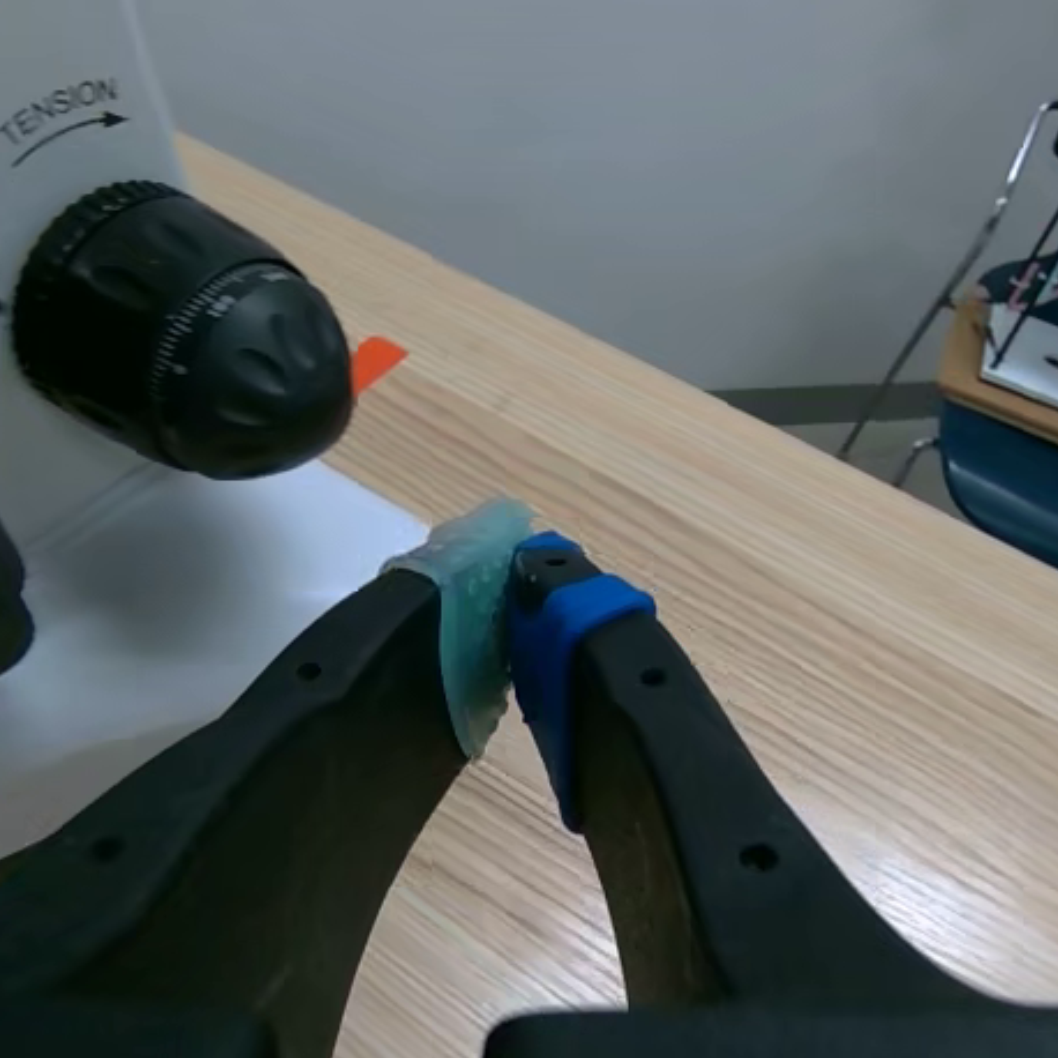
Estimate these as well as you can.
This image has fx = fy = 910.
**Question:** Estimate the larger black ribbed knob's real width, not how big it looks in the image. Measure in inches. A rough figure will do. Digits only.
**Answer:** 3

**Question:** What's the depth of the larger black ribbed knob in this frame (inches)? A rough figure will do. Digits only.
**Answer:** 7

